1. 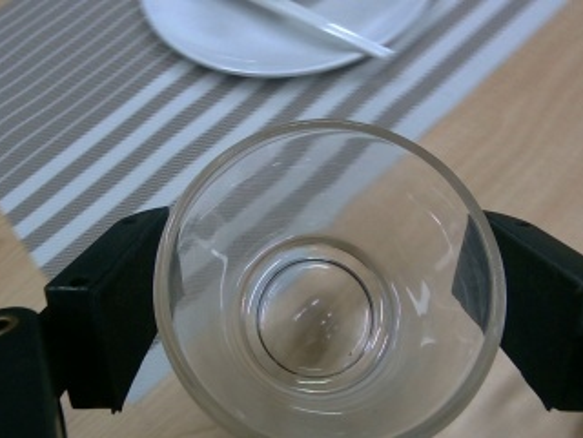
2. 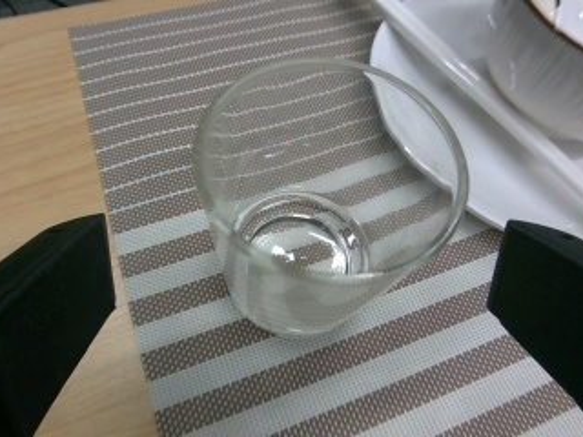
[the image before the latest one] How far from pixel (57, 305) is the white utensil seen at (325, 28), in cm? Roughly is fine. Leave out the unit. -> 22
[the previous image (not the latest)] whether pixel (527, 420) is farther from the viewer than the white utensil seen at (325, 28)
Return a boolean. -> False
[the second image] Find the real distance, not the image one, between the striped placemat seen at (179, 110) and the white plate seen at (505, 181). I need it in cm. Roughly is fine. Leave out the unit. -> 17
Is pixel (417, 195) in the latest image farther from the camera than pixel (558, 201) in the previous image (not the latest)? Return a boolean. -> False
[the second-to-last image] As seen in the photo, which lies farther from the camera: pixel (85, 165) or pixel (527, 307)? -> pixel (85, 165)
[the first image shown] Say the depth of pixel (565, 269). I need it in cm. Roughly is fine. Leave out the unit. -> 7
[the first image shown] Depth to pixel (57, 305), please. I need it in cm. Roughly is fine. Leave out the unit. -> 7
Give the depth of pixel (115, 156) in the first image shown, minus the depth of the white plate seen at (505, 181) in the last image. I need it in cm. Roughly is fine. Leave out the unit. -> 3
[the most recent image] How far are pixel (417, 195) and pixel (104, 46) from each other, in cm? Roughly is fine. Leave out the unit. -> 20
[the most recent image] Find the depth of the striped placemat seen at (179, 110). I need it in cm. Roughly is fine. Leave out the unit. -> 21
